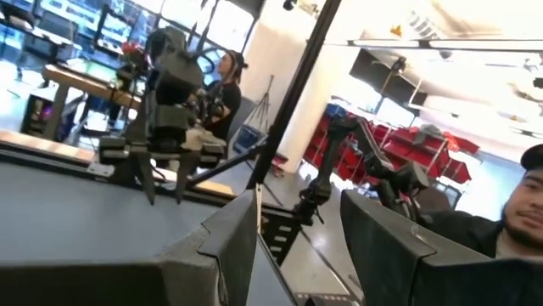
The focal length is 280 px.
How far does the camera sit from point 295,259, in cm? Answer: Roughly 259.7 centimetres.
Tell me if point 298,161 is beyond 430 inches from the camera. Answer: No.
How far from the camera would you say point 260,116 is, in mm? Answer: Roughly 5107 millimetres.
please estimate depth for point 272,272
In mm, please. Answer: Roughly 657 millimetres.
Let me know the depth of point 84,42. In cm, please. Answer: Roughly 312.7 centimetres.
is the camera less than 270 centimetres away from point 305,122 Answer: No.
